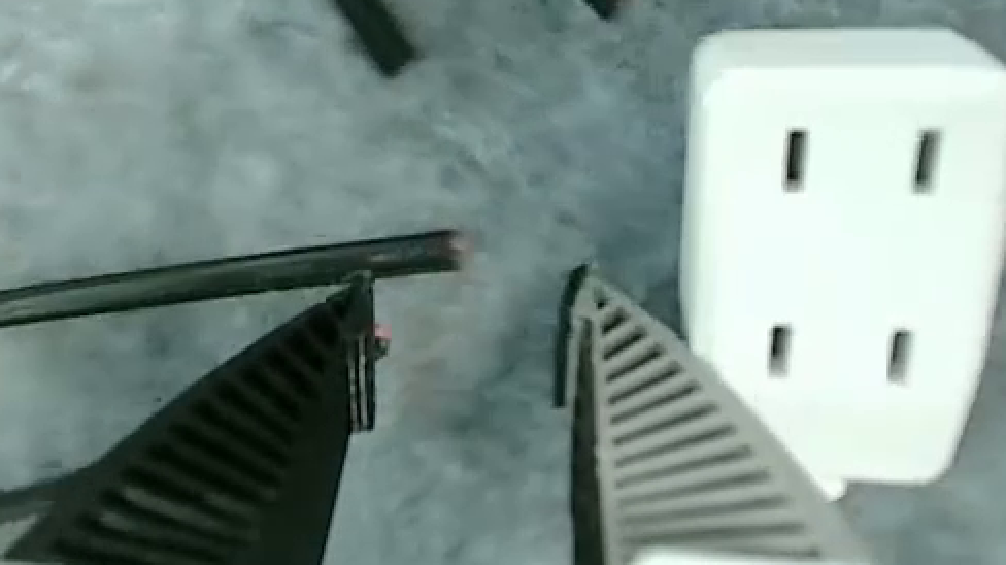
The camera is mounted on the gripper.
[request] Please tell me how long the white plug at pixel (852, 155) is. Give it in cm. No need to be exact.
[reply] About 5 centimetres.
